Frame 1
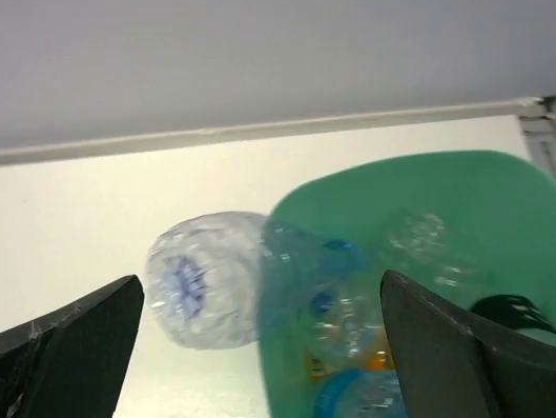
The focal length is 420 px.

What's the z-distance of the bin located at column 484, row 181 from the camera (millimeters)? 312
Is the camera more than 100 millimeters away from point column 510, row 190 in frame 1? Yes
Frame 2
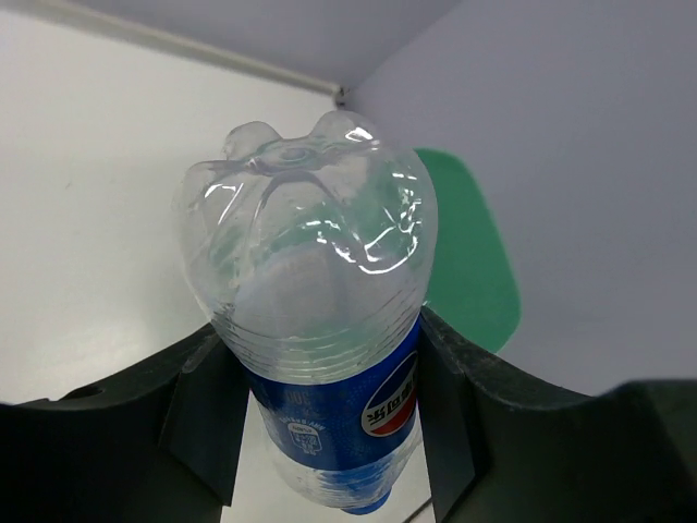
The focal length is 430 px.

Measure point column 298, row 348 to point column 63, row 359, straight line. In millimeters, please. 384
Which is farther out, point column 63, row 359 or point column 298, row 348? point column 63, row 359
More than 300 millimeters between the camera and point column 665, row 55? Yes
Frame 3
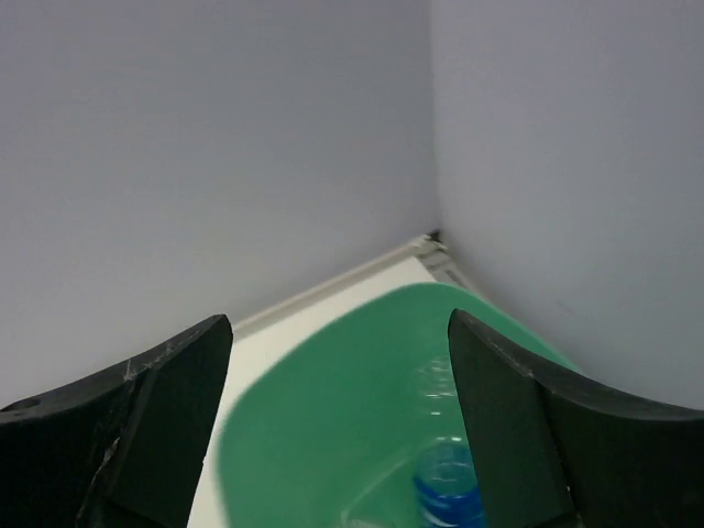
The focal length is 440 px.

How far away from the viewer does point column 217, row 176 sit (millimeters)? 506
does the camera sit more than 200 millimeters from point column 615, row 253 Yes
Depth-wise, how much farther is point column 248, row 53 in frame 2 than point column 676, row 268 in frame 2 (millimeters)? 145
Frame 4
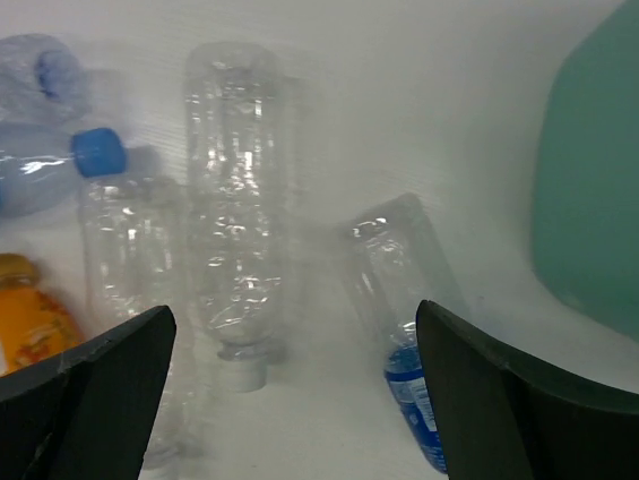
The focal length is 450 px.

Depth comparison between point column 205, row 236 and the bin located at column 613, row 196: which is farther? point column 205, row 236
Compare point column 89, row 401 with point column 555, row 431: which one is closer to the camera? point column 555, row 431
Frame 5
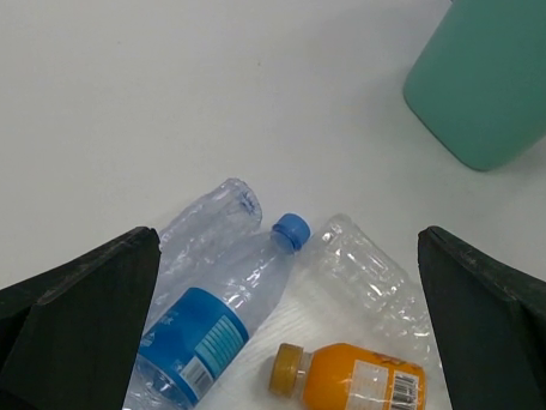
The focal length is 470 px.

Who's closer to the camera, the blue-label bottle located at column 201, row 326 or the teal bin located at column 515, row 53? blue-label bottle
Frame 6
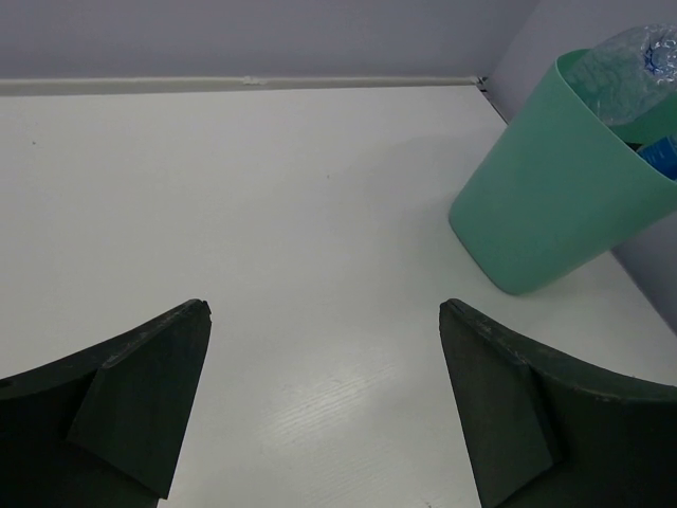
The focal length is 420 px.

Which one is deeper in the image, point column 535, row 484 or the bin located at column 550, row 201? bin located at column 550, row 201
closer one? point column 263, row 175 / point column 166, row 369 point column 166, row 369
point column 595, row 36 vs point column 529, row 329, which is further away point column 595, row 36
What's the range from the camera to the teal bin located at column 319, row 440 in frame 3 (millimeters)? 318
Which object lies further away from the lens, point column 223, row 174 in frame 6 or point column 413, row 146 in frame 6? point column 413, row 146 in frame 6
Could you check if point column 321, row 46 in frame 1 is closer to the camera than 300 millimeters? No
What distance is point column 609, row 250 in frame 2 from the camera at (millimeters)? 552
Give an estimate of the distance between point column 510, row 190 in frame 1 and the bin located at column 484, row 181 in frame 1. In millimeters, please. 19
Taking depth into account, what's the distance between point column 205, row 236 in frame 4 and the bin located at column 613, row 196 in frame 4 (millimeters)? 253
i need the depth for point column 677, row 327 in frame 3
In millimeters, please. 360
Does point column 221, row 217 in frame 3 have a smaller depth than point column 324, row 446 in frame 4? No
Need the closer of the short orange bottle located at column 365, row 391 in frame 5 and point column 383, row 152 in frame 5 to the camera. short orange bottle located at column 365, row 391 in frame 5
